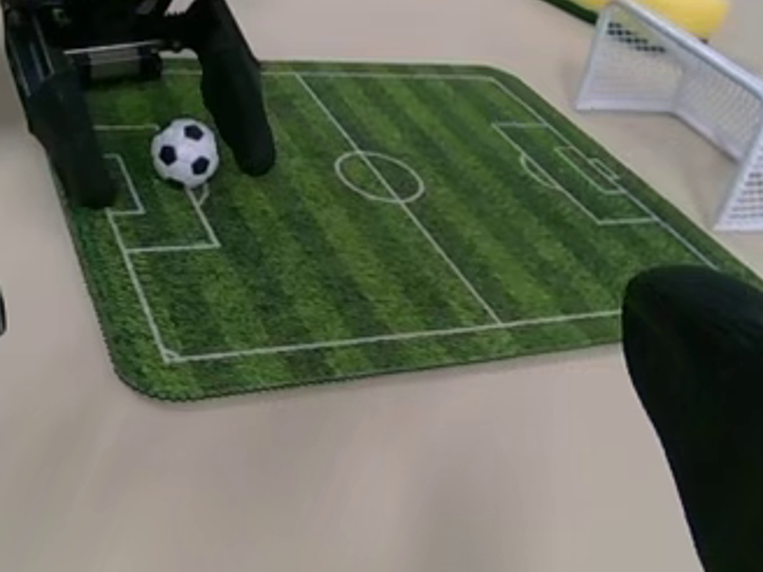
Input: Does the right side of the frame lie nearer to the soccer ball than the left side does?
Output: No.
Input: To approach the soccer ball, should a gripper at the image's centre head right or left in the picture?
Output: Left.
